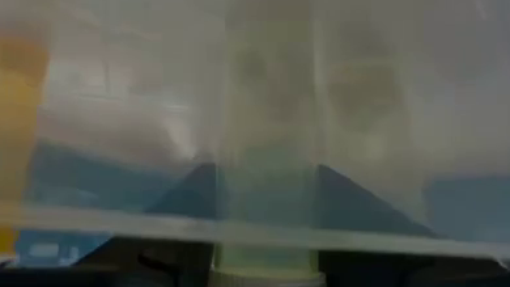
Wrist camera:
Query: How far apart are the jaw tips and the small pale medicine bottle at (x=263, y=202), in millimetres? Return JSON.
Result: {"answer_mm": 14}
